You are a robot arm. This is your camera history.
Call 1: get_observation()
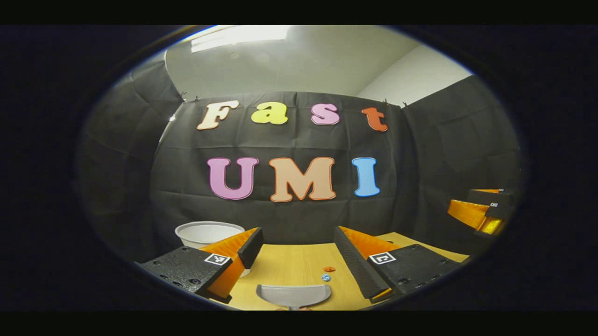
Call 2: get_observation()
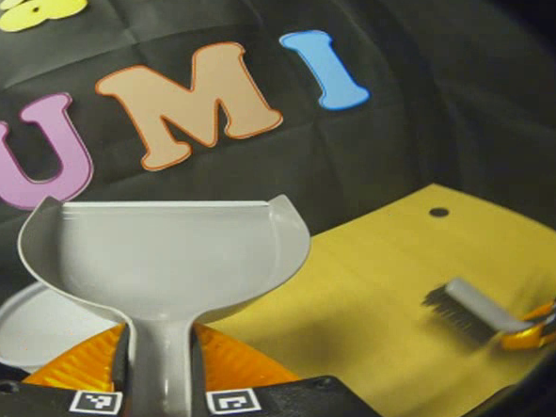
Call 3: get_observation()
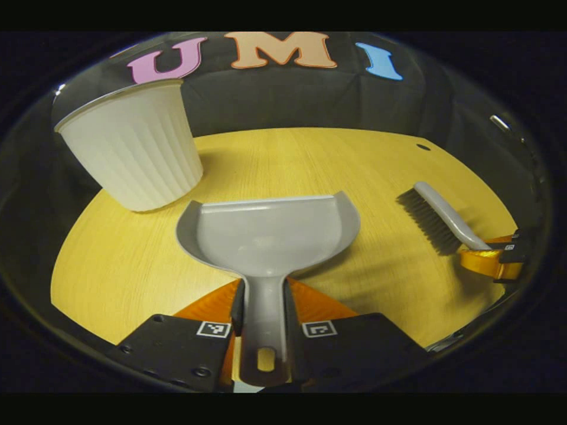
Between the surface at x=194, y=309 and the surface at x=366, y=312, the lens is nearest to the surface at x=194, y=309.
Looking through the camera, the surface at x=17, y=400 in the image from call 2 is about 4.0 centimeters away.
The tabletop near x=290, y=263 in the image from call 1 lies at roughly 57.6 centimeters from the camera.
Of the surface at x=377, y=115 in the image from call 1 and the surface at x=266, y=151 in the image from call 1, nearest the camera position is the surface at x=266, y=151 in the image from call 1.
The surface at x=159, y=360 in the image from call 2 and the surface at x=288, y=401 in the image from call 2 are 6.4 centimeters apart.
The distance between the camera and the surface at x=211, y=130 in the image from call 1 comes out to 89.9 centimeters.
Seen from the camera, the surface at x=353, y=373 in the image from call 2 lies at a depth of 35.4 centimeters.
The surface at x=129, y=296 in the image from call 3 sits 13.3 centimeters from the camera.
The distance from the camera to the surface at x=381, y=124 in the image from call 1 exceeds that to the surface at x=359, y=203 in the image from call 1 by 17.7 centimeters.
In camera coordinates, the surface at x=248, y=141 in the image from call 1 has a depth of 91.6 centimeters.
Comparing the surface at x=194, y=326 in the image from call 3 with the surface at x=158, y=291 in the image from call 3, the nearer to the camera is the surface at x=194, y=326 in the image from call 3.
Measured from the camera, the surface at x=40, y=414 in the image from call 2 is 3.9 centimeters away.
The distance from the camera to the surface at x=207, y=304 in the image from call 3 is 9.2 centimeters.
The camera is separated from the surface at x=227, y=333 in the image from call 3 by 6.3 centimeters.
